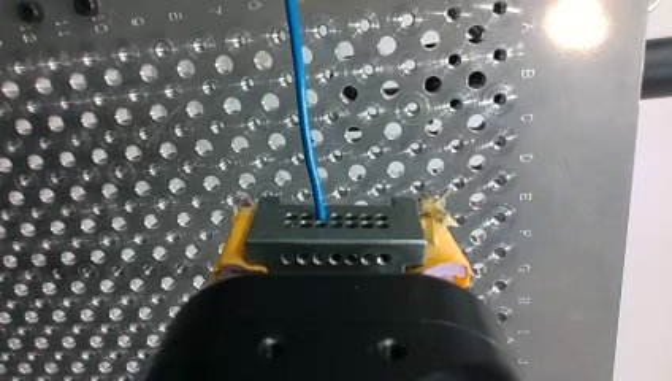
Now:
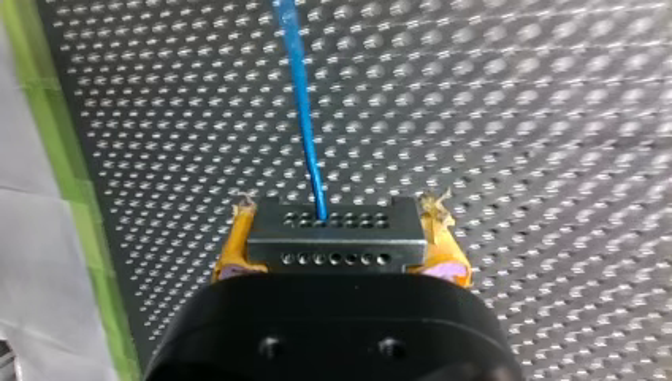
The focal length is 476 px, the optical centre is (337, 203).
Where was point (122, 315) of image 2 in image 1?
out of view
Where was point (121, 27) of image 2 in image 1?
out of view
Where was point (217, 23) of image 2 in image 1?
out of view
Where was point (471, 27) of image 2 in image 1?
out of view
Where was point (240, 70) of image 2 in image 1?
out of view
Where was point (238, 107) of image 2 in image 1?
out of view
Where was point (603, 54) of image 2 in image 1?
[47, 184]
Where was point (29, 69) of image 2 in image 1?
out of view
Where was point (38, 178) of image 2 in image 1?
out of view
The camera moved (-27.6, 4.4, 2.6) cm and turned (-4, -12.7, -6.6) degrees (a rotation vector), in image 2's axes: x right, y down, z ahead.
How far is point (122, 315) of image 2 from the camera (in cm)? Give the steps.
In image 1: out of view, so can't triangulate
Estimated depth ≈ 57.9 cm
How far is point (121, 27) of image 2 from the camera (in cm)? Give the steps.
In image 1: out of view, so can't triangulate
Estimated depth ≈ 40.6 cm
